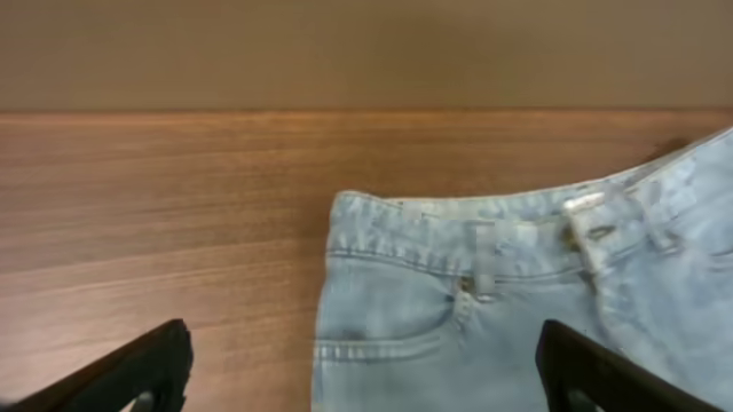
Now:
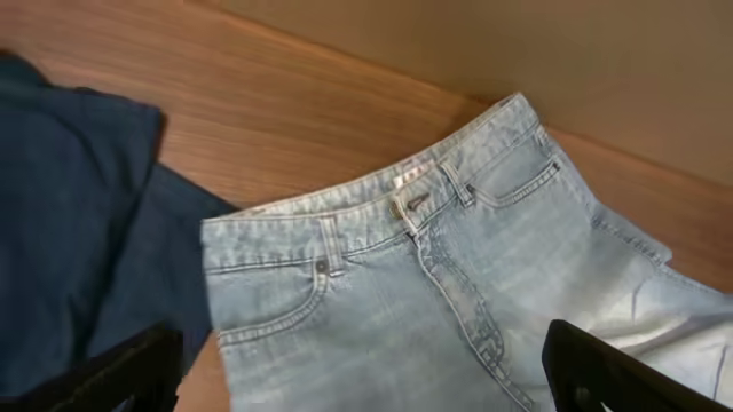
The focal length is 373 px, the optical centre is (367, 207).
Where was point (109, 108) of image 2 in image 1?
out of view
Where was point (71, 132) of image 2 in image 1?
out of view
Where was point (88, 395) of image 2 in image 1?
on the gripper
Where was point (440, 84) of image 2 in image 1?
[323, 102]
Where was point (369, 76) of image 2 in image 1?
[212, 126]
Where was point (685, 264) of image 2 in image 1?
out of view
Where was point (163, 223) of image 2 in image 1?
out of view
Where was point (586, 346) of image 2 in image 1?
on the gripper
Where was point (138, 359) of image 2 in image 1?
on the gripper
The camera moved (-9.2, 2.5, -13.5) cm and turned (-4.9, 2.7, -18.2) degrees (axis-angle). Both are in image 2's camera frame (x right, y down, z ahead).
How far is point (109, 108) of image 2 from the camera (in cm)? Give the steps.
In image 1: out of view, so can't triangulate
Depth ≈ 28.2 cm
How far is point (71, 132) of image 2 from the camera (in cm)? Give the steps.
In image 1: out of view, so can't triangulate
Depth ≈ 27.0 cm
